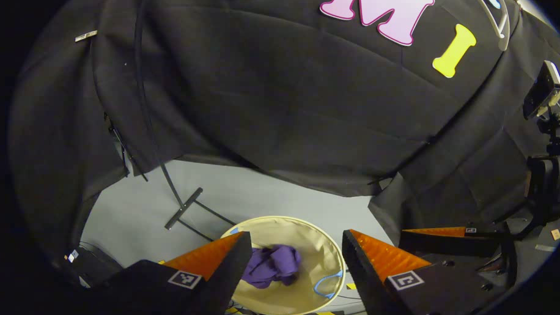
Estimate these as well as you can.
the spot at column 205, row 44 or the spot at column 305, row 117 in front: spot at column 205, row 44
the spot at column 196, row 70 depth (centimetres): 53
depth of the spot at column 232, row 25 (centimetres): 41
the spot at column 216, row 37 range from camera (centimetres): 44
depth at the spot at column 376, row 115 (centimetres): 58
